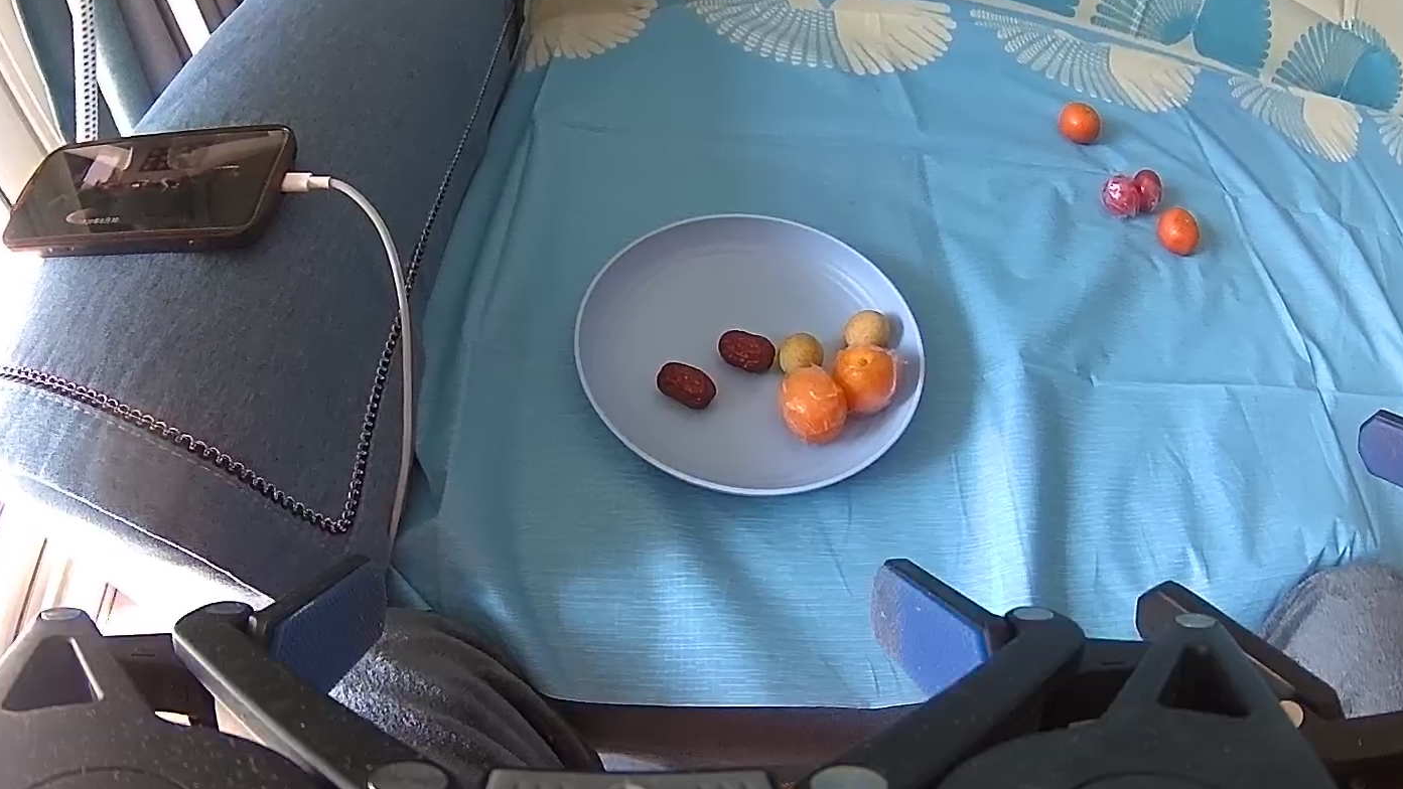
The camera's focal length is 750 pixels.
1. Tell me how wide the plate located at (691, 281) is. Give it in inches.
7.8 in.
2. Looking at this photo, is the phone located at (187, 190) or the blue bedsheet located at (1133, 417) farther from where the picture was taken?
The blue bedsheet.
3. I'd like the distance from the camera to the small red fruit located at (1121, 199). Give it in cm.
48.8 cm.
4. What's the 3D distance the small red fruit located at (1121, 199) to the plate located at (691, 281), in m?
0.359 m.
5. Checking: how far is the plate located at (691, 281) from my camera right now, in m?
0.459 m.
